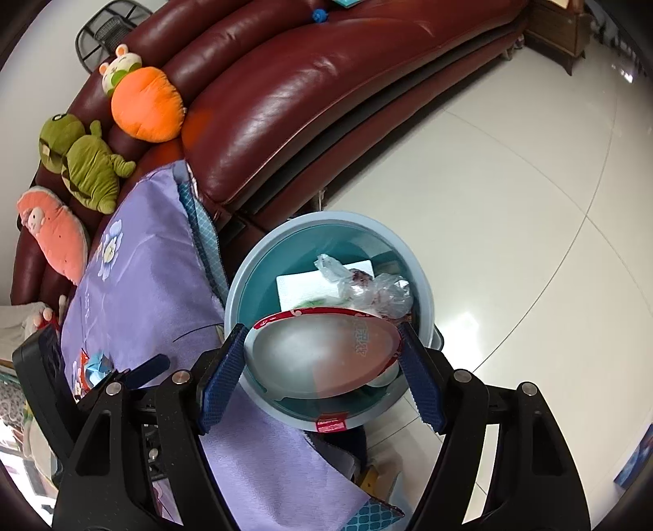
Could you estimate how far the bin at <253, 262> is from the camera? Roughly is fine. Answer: About 30 cm.
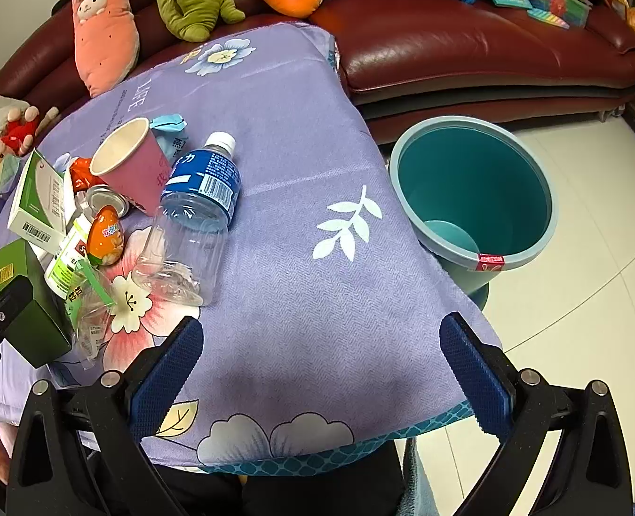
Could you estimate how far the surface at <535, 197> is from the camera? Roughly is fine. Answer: About 31 cm.
